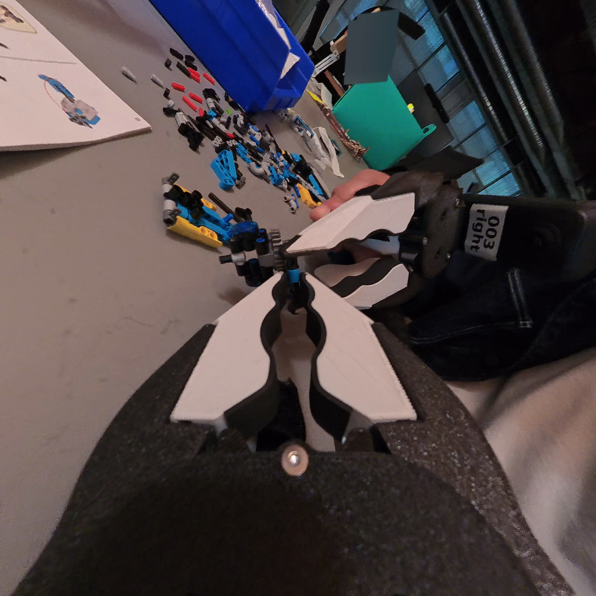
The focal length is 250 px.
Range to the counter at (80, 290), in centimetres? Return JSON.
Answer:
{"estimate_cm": 12}
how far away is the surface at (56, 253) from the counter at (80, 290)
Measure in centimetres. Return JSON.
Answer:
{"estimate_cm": 2}
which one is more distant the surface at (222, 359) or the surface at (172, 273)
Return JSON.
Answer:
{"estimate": "surface at (172, 273)"}
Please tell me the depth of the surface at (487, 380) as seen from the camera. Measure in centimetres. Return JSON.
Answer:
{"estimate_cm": 33}
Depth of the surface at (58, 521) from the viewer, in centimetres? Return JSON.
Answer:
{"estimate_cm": 9}
